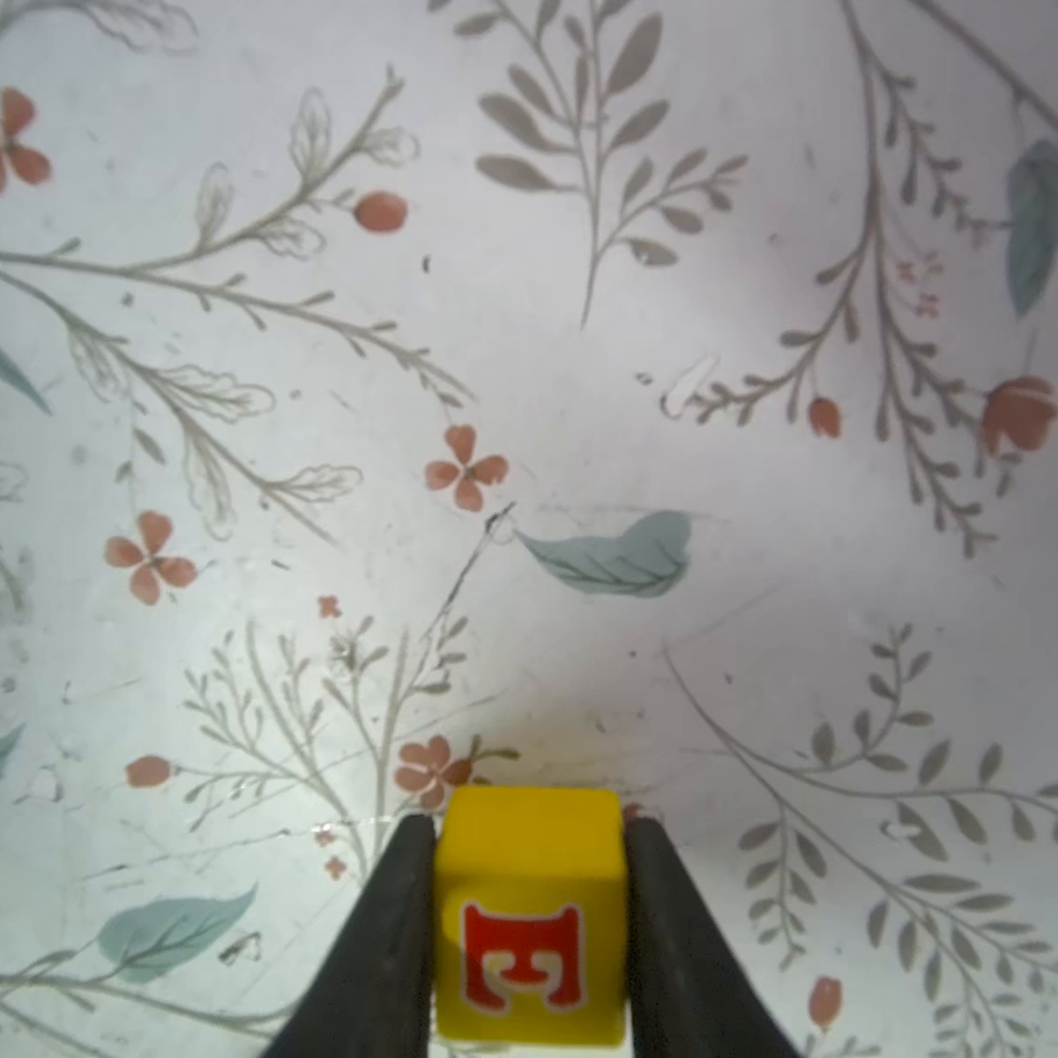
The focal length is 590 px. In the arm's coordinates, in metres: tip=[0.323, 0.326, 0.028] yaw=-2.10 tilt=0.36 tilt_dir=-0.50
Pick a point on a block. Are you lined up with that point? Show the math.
Block: pixel (529, 865)
Where the gripper would land: (534, 859)
Offset right in the image ≈ -0.001 m
Offset up in the image ≈ 0.008 m
Image right, in the arm's axes = (cos(yaw), sin(yaw)) = (cos(-2.10), sin(-2.10)) = (-0.505, -0.863)
Image up, in the arm's axes = (-sin(yaw), cos(yaw)) = (0.863, -0.505)
Move = offset right * image right + offset up * image up = -0.001 * (-0.505, -0.863) + 0.008 * (0.863, -0.505) = (0.007, -0.003) m
Goal = tip + move = (0.323, 0.326) + (0.007, -0.003) = (0.330, 0.323) m
Distance to move = sqrt(0.007^2 + (-0.003)^2) = 0.008 m
Lined up (within 0.02 m)? 0.008 < 0.02, so yes
